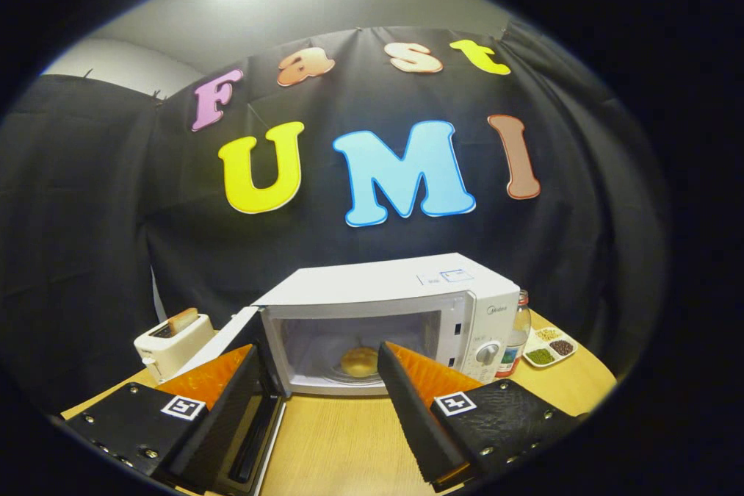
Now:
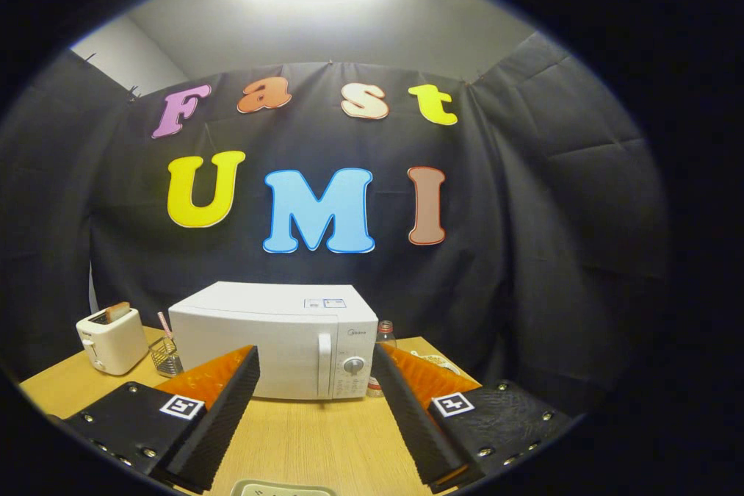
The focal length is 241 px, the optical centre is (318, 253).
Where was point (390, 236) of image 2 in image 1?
[488, 191]
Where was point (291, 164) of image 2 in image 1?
[359, 125]
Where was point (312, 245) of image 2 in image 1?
[404, 211]
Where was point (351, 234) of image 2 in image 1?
[447, 193]
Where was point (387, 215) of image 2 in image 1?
[480, 168]
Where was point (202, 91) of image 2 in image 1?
[233, 76]
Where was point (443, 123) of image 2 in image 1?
[499, 72]
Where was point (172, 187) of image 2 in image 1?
[227, 174]
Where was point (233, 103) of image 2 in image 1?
[272, 79]
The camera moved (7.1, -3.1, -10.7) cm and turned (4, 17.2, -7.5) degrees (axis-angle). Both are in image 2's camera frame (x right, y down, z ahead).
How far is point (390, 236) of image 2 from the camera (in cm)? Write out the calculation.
In image 1: (488, 191)
Lens distortion: too large to triangulate
Depth ~ 72.5 cm
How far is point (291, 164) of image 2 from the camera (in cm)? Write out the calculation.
In image 1: (359, 125)
Lens distortion: too large to triangulate
Depth ~ 73.5 cm
